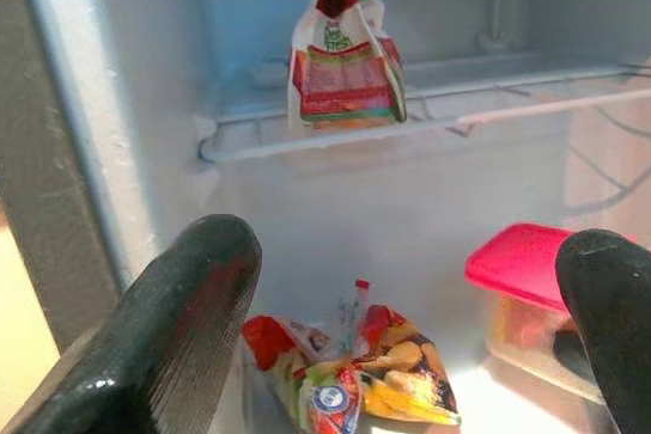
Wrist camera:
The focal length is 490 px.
- Determine the length of the snack bag at 405,380. (Unit: centimeters)
- 7.1 cm
- Estimate the snack bag at 405,380's real width, not how big it looks in the image. (Unit: centimeters)
- 4.7 cm
- From this vantage point, how far off is the snack bag at 405,380? (Unit: centimeters)
- 27.3 cm
